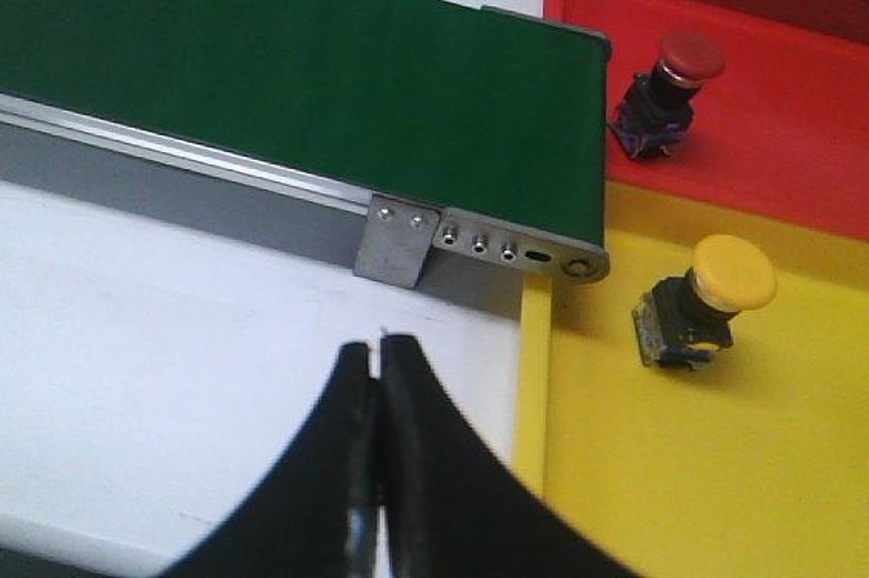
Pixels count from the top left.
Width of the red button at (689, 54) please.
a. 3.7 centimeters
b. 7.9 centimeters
a

